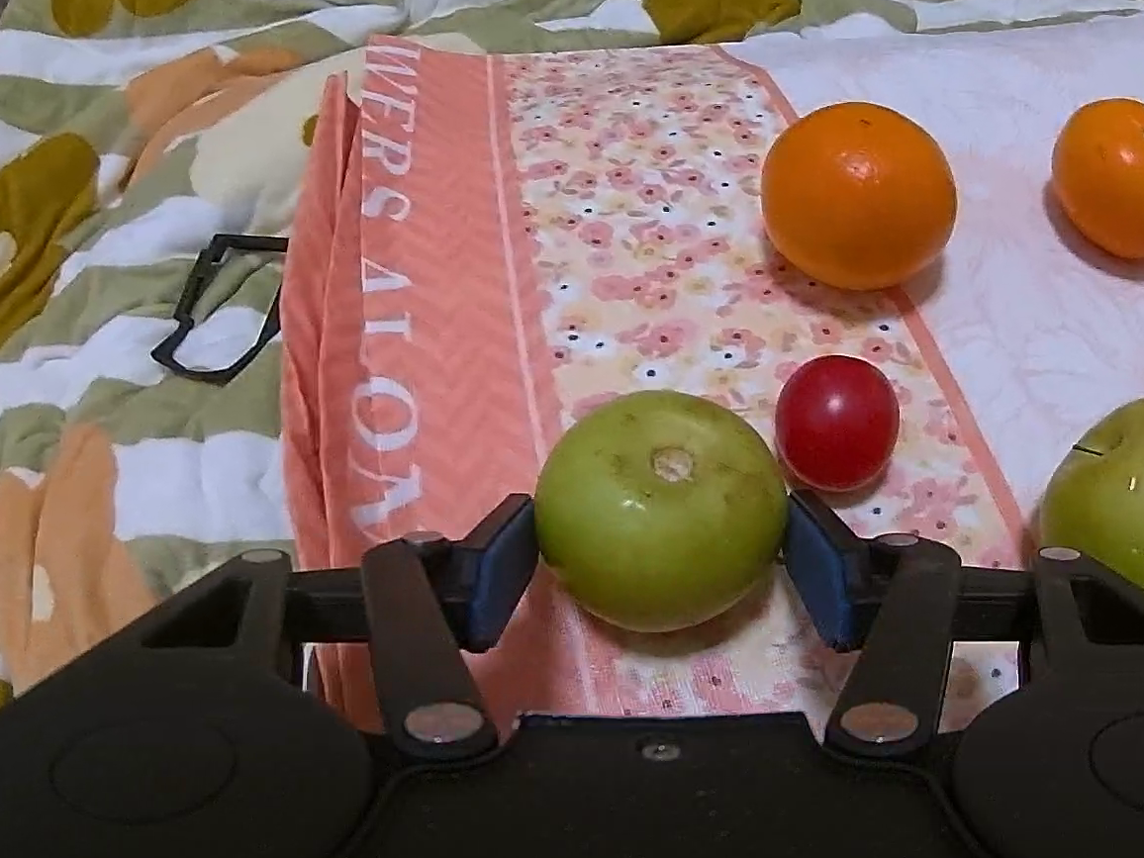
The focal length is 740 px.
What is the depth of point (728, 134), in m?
0.268
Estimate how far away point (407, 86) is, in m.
0.300
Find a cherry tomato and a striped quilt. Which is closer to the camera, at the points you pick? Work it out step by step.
Cherry tomato: pixel (834, 405), depth ≈ 16.9 cm
Striped quilt: pixel (53, 481), depth ≈ 40.2 cm
Depths: 16.9 < 40.2
Closer: cherry tomato
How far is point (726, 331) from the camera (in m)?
0.213
